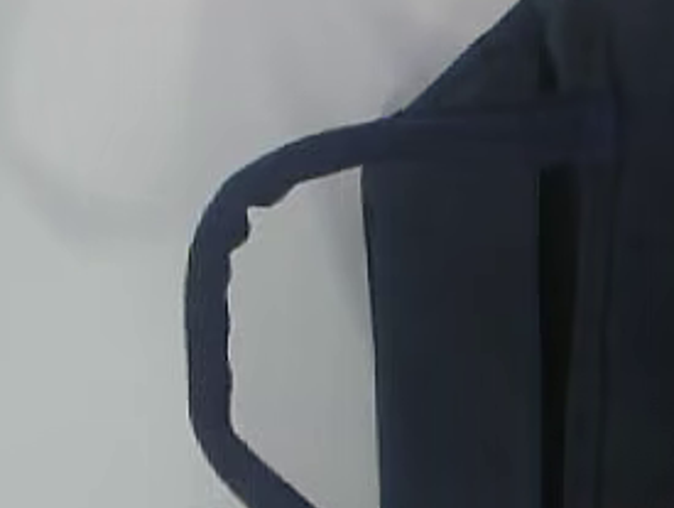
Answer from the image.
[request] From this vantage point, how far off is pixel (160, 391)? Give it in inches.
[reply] About 15.8 inches.
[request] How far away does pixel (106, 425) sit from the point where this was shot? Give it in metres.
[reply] I'd say 0.398 metres.
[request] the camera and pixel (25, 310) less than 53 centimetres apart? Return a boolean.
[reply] true
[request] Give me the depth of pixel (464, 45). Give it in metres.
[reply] 0.431 metres, roughly.
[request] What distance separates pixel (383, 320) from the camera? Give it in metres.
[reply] Pixel (383, 320) sits about 0.391 metres away.
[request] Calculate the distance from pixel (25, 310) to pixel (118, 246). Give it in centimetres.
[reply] Straight line: 3.6 centimetres.
